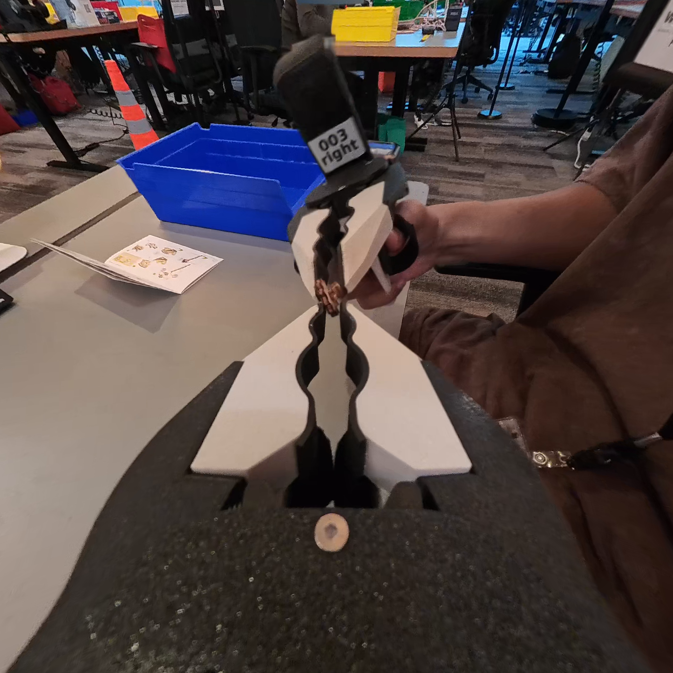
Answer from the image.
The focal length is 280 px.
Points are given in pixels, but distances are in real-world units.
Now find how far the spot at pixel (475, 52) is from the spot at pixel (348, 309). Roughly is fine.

approx. 4.4 meters

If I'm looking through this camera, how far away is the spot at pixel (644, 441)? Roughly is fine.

approx. 0.2 meters

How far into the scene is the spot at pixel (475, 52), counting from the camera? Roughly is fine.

approx. 3.0 meters

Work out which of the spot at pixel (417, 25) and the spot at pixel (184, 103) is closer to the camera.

the spot at pixel (417, 25)

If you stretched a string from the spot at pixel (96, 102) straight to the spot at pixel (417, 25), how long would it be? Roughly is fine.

approx. 4.4 meters

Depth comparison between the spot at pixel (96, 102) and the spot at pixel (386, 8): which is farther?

the spot at pixel (96, 102)

